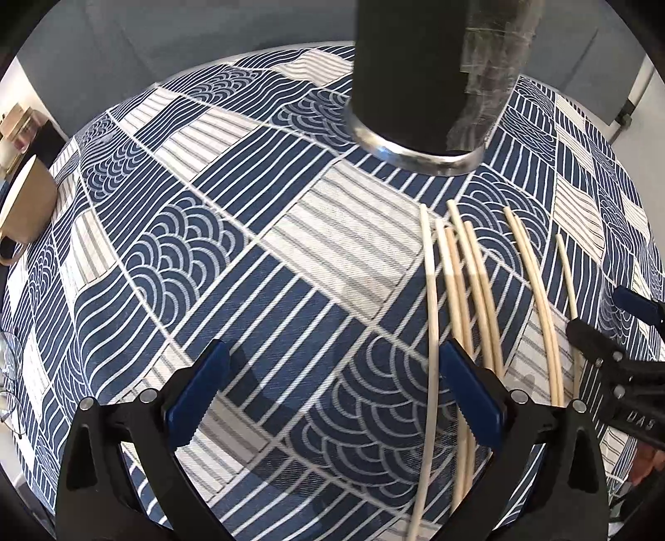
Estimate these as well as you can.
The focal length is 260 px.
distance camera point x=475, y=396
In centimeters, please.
7 cm

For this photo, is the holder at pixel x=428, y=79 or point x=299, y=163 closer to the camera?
the holder at pixel x=428, y=79

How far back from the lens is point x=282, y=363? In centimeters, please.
11 cm

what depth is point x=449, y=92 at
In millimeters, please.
95 mm

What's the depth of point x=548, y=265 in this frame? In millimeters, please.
127 mm

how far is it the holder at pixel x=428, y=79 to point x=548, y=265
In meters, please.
0.14 m

